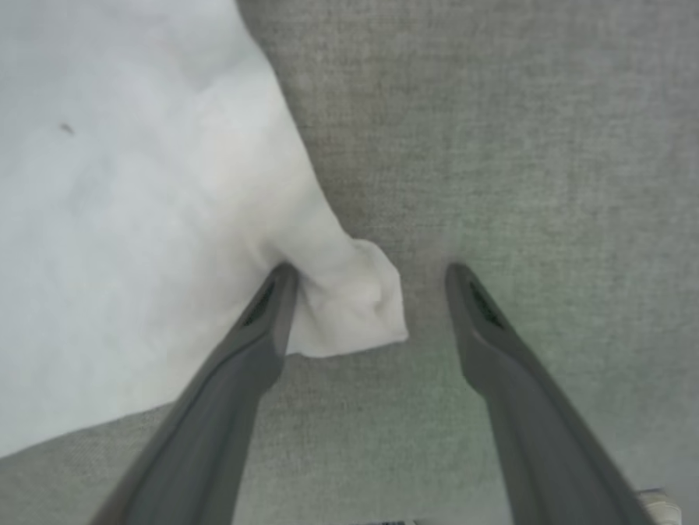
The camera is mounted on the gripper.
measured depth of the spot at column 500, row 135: 10.7 cm
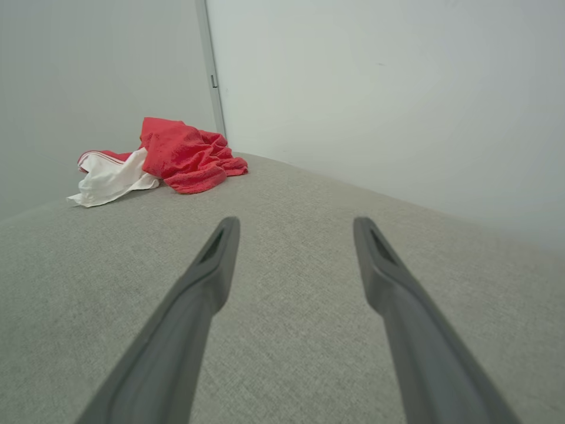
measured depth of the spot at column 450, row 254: 27.3 cm
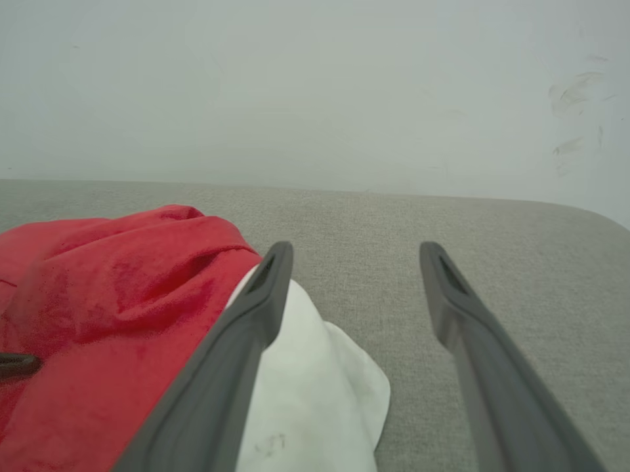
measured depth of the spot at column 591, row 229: 32.5 cm
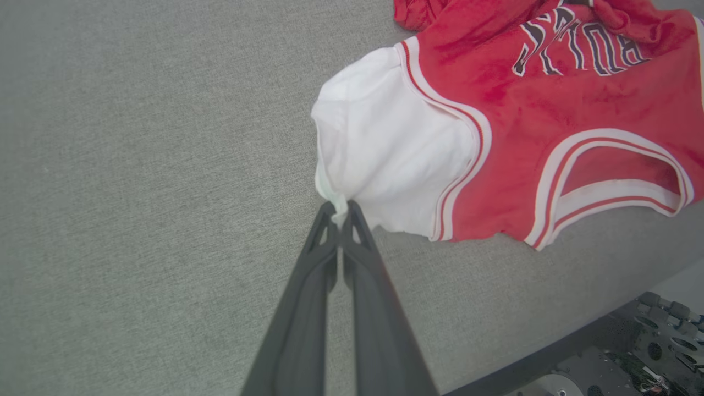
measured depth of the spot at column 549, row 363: 38.2 cm
